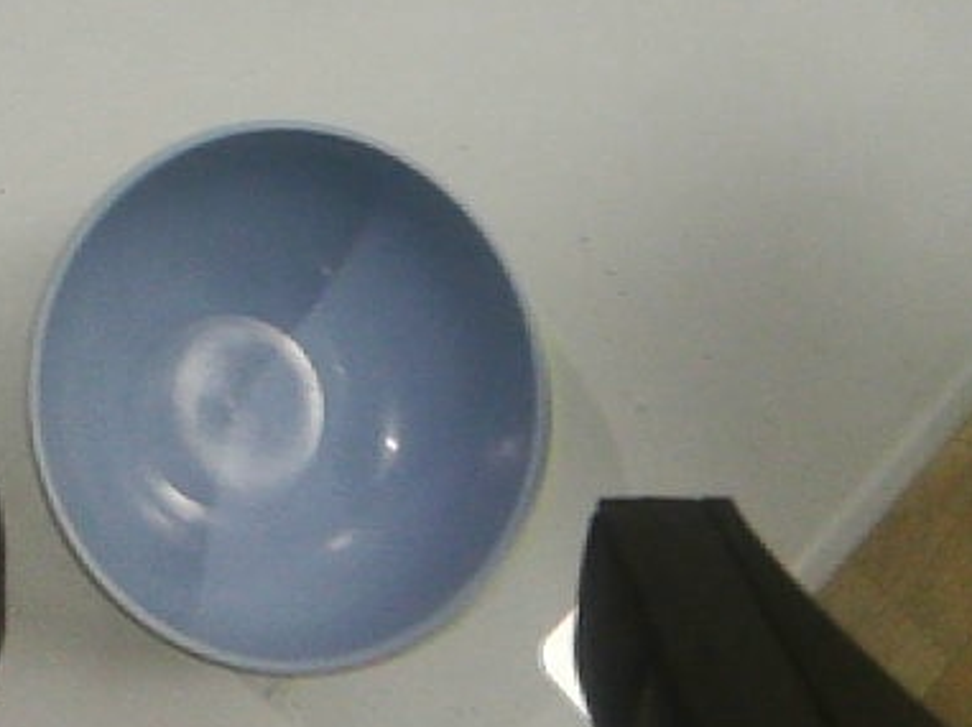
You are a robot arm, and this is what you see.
### Give me the width of the blue bowl, please. (Unit: centimeters)
12.6

